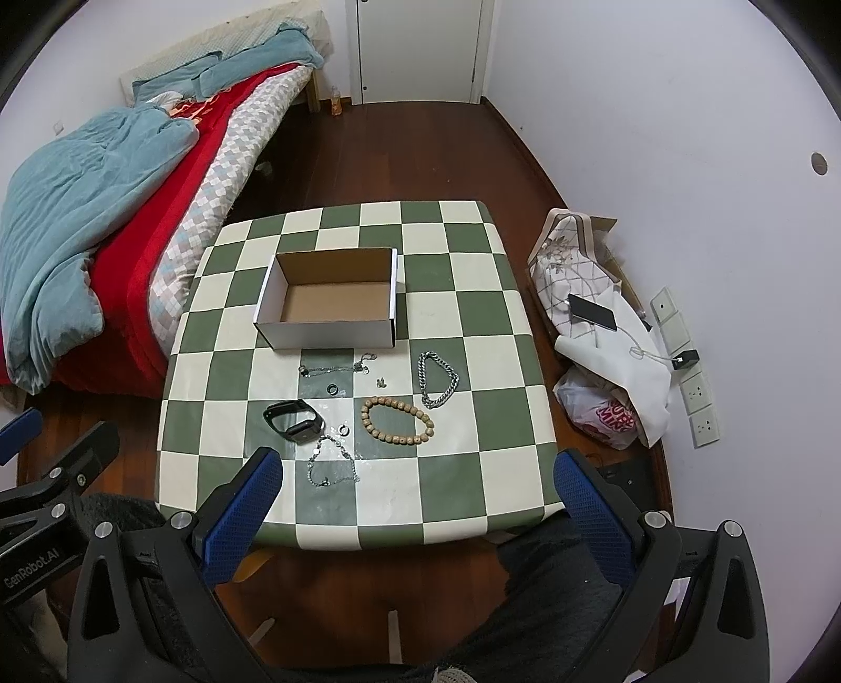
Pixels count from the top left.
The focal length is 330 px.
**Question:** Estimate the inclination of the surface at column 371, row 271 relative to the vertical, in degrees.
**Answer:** 5

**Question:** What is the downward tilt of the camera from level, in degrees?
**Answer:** 61

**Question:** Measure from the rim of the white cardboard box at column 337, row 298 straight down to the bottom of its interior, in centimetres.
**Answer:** 6.9

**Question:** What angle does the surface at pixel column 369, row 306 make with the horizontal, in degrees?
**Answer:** 0

